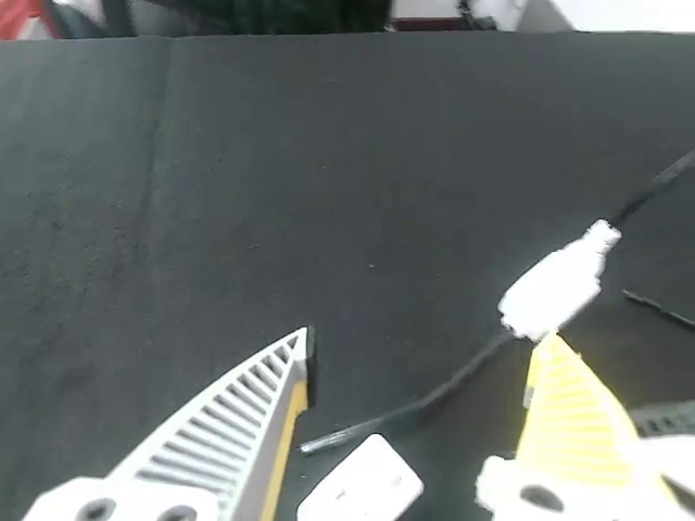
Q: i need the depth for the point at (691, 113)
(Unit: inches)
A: 15.7in
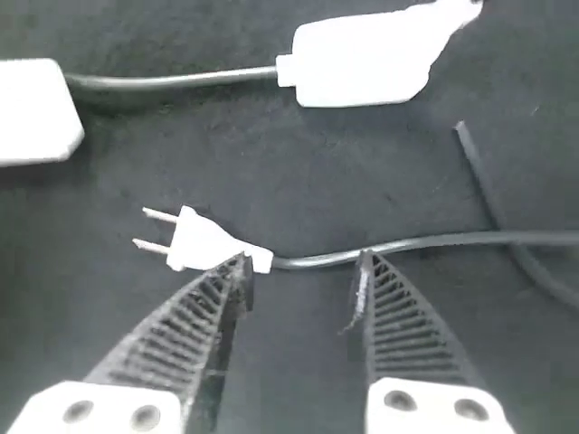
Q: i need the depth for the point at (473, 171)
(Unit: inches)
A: 6.7in
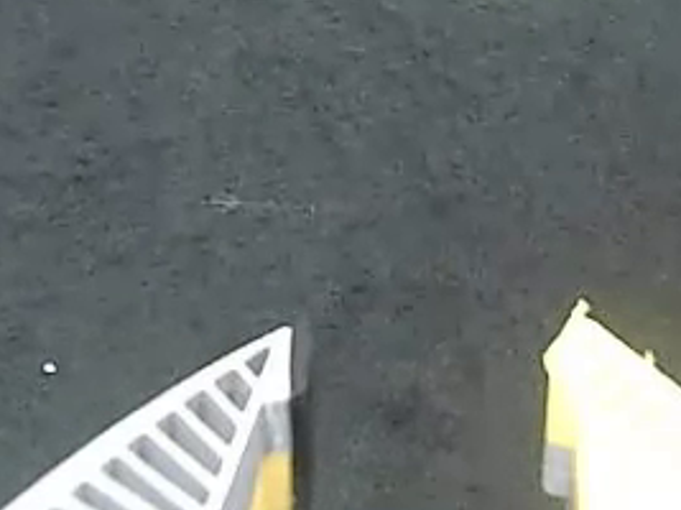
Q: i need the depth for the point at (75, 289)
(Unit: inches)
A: 8.9in
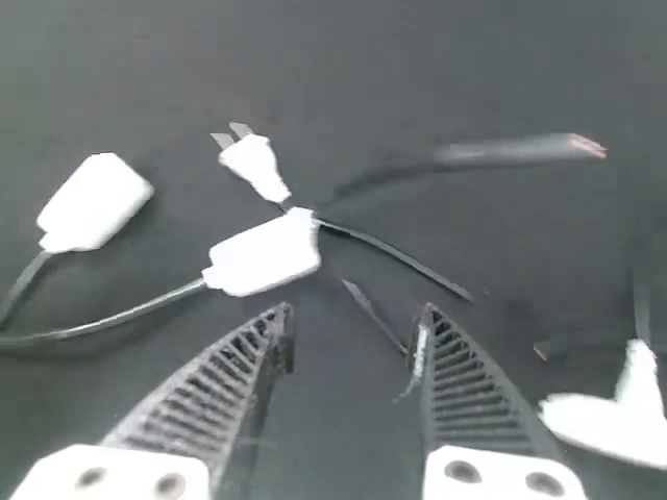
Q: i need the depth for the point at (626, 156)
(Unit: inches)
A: 11.0in
